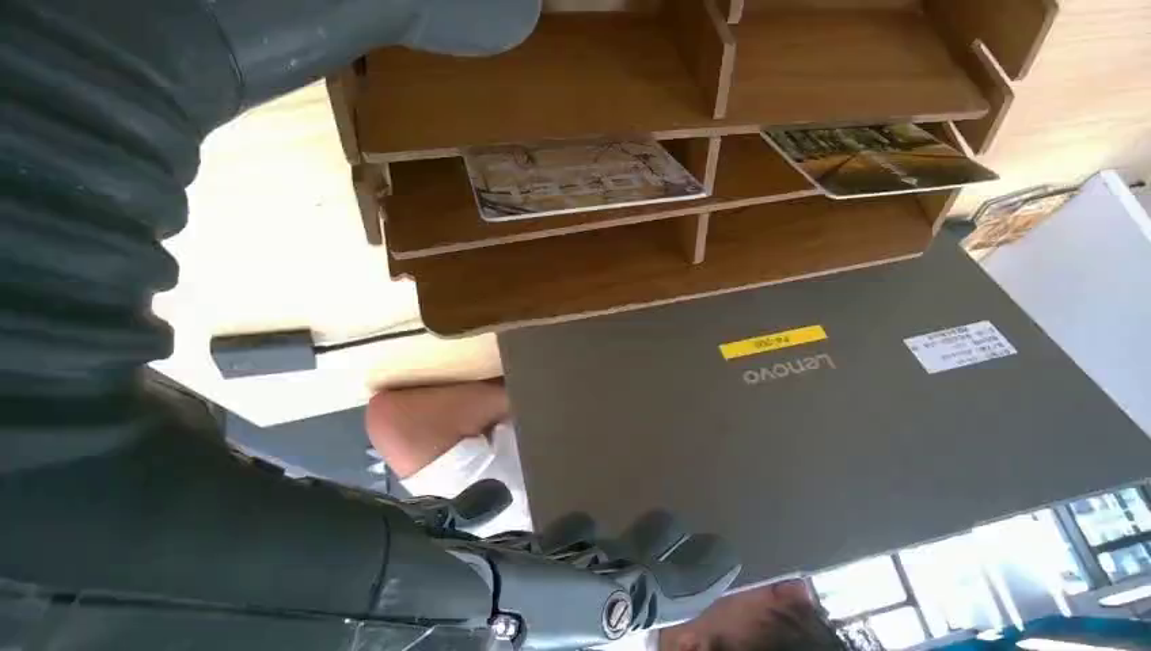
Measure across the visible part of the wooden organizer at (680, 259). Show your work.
Real span ≈ 20.6 cm
Edges: (360, 199), (1011, 89)
Apparent span = √((1011 - 360)² + (199 - 89)²) = 660 px
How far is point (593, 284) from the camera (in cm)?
20.4
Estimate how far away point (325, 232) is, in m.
0.360
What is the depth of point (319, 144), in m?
0.297
